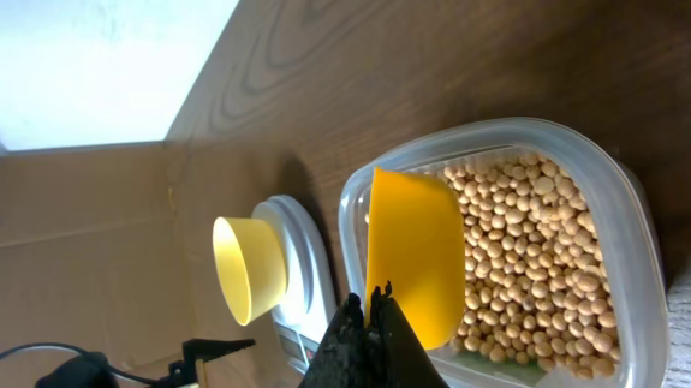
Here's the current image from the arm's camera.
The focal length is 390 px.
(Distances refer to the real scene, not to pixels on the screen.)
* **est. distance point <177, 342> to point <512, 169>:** 1171 millimeters.
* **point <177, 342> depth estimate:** 1113 millimeters.
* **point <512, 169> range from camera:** 173 millimeters.
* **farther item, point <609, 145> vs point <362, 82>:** Point <362, 82>.
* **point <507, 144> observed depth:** 144 millimeters.
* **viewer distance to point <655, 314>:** 112 millimeters.
